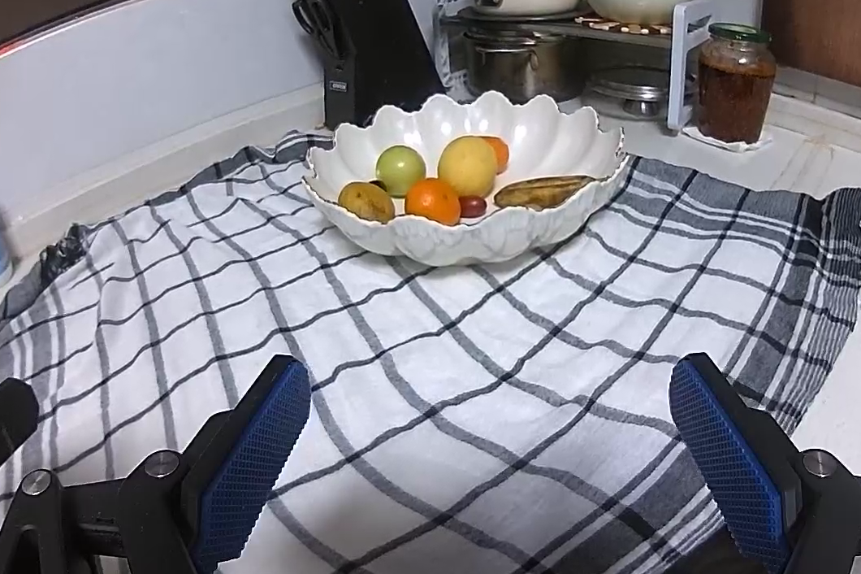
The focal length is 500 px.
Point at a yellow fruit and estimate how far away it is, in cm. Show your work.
Pixel: (468, 164)
Opposite edges: (466, 198), (469, 136)
Span in the image = sqrt((469 - 466)**2 + (198 - 136)**2) = 62 px
True span ~ 5.7 cm
Distance from the camera = focal length * true span / span in the image = 500 * 5.7 / 62 = 46.0 cm
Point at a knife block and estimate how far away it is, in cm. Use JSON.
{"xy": [374, 42], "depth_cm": 62.0}
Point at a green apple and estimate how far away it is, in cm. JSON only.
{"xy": [399, 168], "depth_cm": 46.0}
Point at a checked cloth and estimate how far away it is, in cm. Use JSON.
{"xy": [482, 351], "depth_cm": 31.2}
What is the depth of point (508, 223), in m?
0.327
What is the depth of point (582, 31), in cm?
61.6
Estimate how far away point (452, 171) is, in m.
0.442
